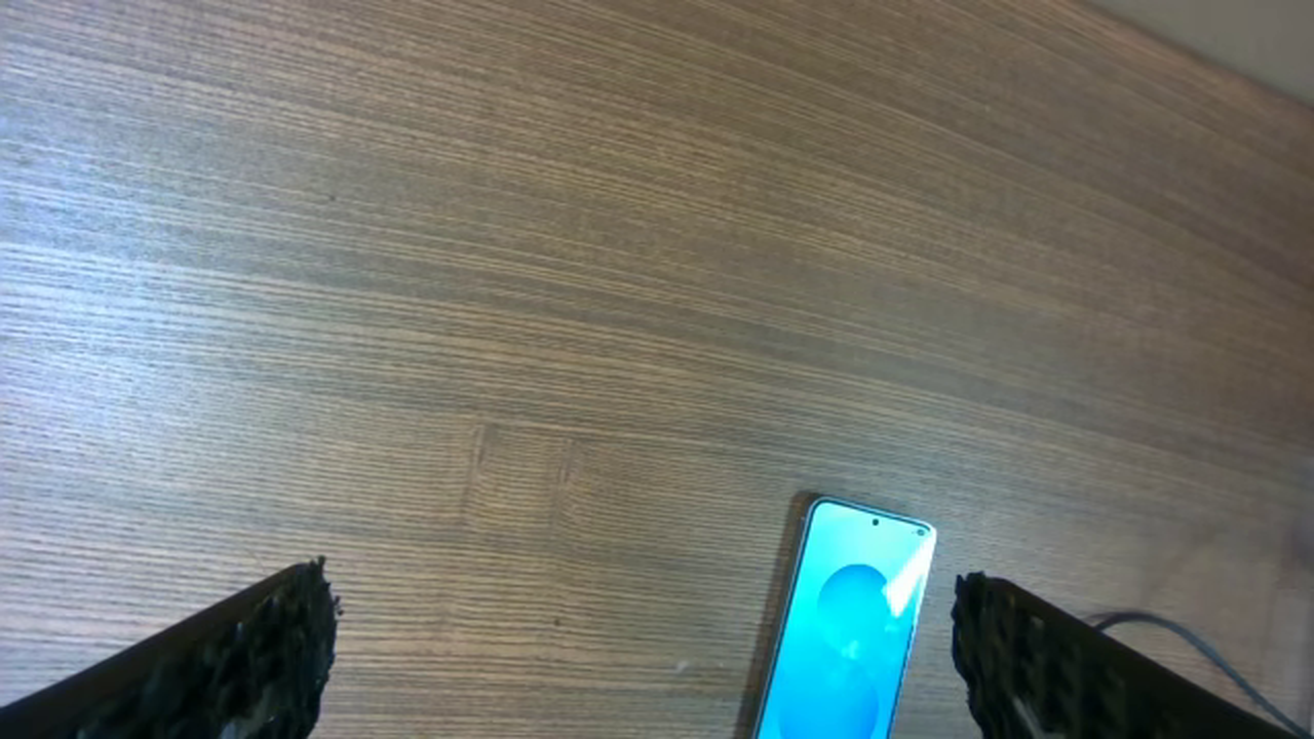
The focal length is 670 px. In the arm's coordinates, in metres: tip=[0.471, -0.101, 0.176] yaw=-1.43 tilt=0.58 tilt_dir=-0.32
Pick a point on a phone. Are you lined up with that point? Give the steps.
Phone: at (865, 547)
Where the gripper would land: (525, 476)
Offset right in the picture ≈ 0.158 m
Offset up in the picture ≈ -0.034 m
Picture right, in the arm's axes = (cos(yaw), sin(yaw)) = (cos(-1.43), sin(-1.43)) = (0.140, -0.990)
Picture up, in the arm's axes = (-sin(yaw), cos(yaw)) = (0.990, 0.140)
Move = offset right × picture right + offset up × picture up = 0.158 × (0.140, -0.990) + (-0.034) × (0.990, 0.140) = (-0.012, -0.161) m
New position = tip + move = (0.471, -0.101) + (-0.012, -0.161) = (0.459, -0.262) m
Distance to move = √((-0.012)² + (-0.161)²) = 0.161 m
Lined up (within 0.02 m)? 0.161 ≥ 0.02, so no
